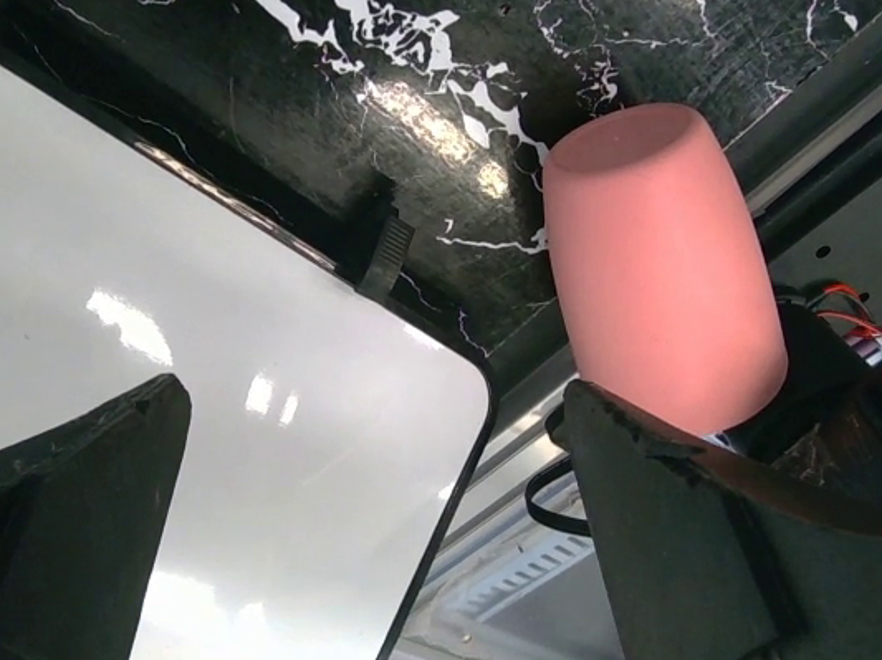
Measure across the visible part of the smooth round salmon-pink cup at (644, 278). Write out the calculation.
Actual size: about 6.7 cm
Edges: (561, 302), (758, 246)
Size in pixels = sqrt((758 - 561)^2 + (302 - 246)^2) = 205 px
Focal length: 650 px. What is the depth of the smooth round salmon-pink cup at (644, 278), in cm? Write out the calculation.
Distance = focal length * actual size / size in pixels = 650 * 6.7 / 205 = 21.2 cm
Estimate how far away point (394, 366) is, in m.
0.253
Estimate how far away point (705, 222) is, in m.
0.198
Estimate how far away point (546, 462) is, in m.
0.353
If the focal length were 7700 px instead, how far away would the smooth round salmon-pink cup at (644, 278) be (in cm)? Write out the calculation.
Distance = focal length * actual size / size in pixels = 7700 * 6.7 / 205 = 251.7 cm
